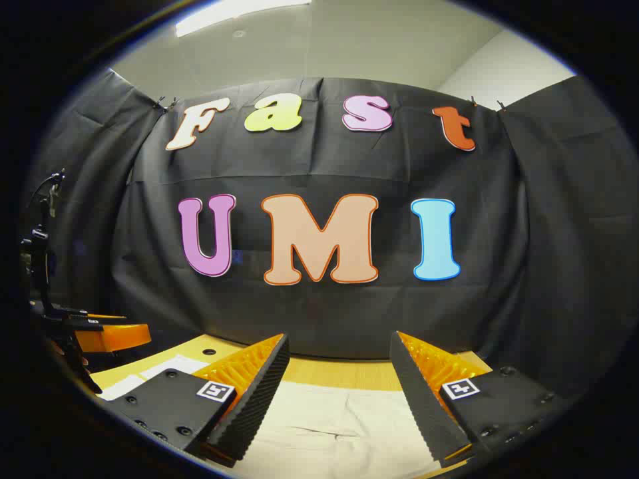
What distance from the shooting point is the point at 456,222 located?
21.89 inches

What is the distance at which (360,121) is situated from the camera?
2.061 feet

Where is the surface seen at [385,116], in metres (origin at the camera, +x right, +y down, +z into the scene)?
(0.222, -0.507, 0.620)

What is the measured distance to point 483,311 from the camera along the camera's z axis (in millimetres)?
520

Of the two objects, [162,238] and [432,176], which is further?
[162,238]

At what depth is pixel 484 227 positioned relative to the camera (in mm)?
535

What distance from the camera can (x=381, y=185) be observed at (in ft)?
1.94

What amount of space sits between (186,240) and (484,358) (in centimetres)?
124.0

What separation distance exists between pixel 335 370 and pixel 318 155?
774 mm

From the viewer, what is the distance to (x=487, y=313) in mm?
517

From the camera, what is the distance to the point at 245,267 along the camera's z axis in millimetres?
664

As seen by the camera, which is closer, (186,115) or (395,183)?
(395,183)

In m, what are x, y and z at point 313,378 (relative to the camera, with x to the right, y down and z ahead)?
(-0.030, 0.472, 0.516)

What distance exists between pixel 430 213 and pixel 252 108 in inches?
31.91

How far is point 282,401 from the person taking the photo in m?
0.38

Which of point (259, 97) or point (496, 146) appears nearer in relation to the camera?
point (496, 146)

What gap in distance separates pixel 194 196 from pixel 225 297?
42.3 centimetres

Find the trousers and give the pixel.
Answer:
(339, 422)
